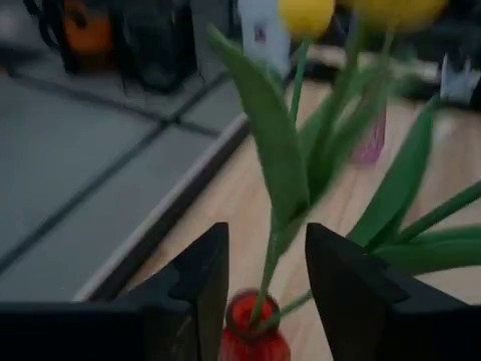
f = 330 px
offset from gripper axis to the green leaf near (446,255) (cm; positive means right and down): (5.9, 0.5)
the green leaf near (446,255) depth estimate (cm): 10.9
